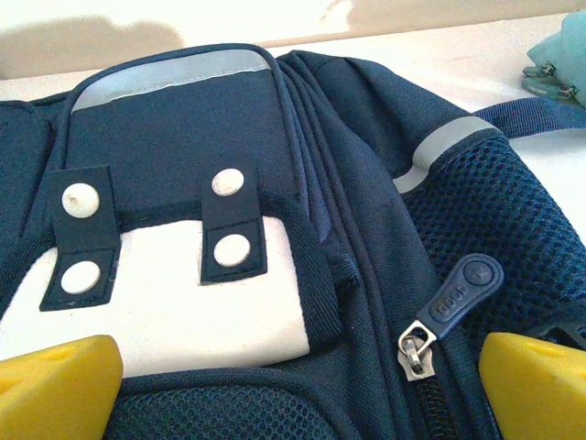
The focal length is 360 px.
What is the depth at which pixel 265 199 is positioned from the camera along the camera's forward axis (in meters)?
0.147

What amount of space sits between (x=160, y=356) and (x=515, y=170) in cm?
13.6

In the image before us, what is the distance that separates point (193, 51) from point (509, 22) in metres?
0.342

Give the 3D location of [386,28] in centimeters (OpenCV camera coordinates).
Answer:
(10.8, -21.9, 41.2)

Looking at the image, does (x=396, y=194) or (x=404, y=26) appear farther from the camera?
(x=404, y=26)

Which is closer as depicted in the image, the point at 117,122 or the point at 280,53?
the point at 117,122

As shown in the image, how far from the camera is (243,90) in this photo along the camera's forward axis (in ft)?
0.610

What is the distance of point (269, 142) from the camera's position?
0.165 metres

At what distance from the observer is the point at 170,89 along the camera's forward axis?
19.3cm

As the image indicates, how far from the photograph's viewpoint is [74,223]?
142 millimetres

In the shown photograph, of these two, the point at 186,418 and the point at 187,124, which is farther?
the point at 187,124

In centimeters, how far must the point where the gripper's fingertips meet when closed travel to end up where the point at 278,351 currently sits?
2.1

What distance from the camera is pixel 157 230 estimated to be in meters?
0.146

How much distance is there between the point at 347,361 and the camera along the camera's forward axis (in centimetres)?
10.9

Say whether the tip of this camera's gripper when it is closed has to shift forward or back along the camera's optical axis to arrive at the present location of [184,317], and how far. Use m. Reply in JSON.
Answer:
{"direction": "forward", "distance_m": 0.028}

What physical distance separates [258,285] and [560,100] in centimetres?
27.4

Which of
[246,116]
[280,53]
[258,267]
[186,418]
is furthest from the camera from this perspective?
[280,53]

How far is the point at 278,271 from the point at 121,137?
112 mm

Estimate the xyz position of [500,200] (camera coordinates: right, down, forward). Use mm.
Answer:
(71, -7, 122)

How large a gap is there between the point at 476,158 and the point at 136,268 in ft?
0.440

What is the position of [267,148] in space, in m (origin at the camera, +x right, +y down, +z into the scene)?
(-0.012, -0.032, 0.163)

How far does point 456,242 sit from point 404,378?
0.162ft

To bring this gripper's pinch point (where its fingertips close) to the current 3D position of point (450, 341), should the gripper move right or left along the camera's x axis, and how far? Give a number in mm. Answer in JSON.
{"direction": "right", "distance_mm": 45}

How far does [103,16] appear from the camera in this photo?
1.217ft

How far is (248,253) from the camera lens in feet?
0.435

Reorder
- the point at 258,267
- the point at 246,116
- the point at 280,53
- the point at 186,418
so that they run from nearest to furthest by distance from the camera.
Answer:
the point at 186,418
the point at 258,267
the point at 246,116
the point at 280,53

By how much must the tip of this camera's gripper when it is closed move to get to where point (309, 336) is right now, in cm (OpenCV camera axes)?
(0.4, 0.2, 2.0)
